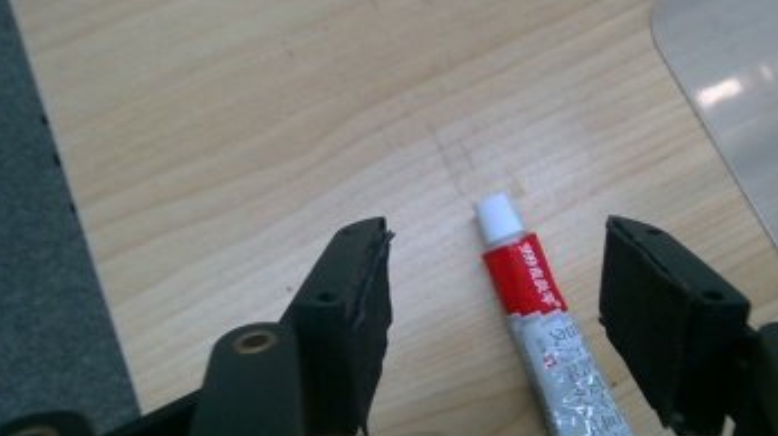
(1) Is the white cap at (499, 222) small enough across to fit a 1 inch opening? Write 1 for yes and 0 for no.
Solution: 1
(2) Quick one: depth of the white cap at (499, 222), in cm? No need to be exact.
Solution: Depth: 18 centimetres.
